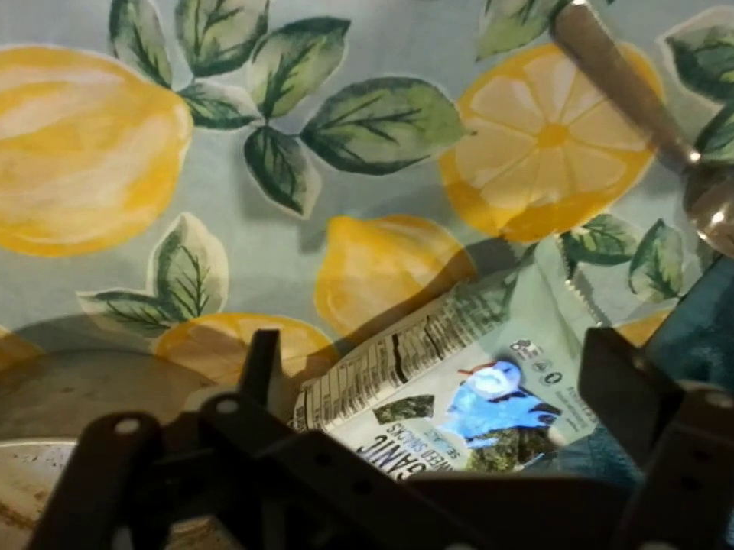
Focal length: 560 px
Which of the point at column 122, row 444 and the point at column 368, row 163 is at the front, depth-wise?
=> the point at column 122, row 444
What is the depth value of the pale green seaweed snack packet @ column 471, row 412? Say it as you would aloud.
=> twenty-two centimetres
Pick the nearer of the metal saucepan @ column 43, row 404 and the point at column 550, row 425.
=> the metal saucepan @ column 43, row 404
